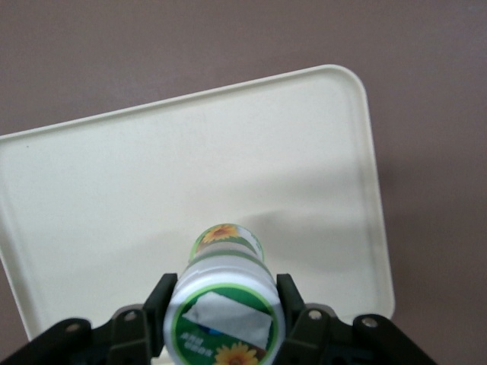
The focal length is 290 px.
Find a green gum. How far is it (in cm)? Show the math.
Pixel: (224, 299)
Edge pixels: (173, 294), (278, 294)
Size in the image = 278 - 173 = 105 px
Actual size ≈ 4.5 cm
Distance = focal length * actual size / size in the image = 290 * 4.5 / 105 = 12.4 cm
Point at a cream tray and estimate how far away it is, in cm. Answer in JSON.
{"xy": [227, 152], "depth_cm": 28.5}
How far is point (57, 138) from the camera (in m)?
0.289
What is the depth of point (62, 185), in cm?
29.5
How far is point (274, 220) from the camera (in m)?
0.293
